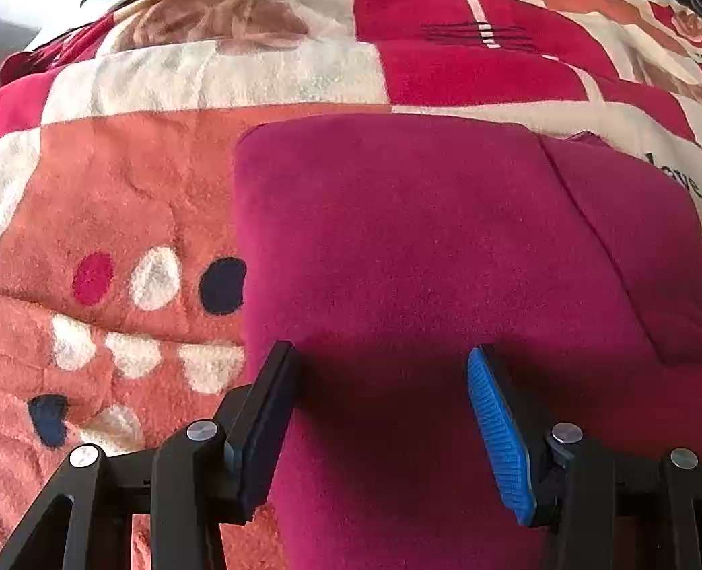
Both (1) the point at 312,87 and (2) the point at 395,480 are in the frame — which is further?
(1) the point at 312,87

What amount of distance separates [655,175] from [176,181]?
253mm

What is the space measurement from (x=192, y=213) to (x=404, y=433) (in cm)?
17.2

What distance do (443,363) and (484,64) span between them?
20.7cm

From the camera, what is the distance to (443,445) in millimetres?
105

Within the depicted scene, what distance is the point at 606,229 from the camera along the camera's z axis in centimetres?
12.3

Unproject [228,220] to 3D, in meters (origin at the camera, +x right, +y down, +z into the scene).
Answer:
(-0.067, -0.034, 0.218)

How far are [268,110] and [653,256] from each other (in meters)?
0.22

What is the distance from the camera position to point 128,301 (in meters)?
0.20

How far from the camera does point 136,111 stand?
23.4cm

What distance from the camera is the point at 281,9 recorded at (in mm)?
326

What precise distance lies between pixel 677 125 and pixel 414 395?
31.3 centimetres

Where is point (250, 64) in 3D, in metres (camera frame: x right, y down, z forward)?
(-0.068, -0.142, 0.237)

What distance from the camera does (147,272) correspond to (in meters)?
0.20

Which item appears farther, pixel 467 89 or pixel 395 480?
pixel 467 89

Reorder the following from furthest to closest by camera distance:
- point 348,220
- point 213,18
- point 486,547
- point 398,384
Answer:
point 213,18
point 348,220
point 398,384
point 486,547

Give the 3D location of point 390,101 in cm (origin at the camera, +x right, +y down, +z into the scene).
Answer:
(2.2, -10.9, 22.9)

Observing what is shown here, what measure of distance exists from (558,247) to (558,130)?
0.426 ft

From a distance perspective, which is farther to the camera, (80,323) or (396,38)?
(396,38)

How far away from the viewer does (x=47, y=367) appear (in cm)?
17.1

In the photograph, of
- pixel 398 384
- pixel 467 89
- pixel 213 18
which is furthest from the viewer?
pixel 213 18

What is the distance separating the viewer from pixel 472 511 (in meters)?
0.09

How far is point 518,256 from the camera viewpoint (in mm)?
124
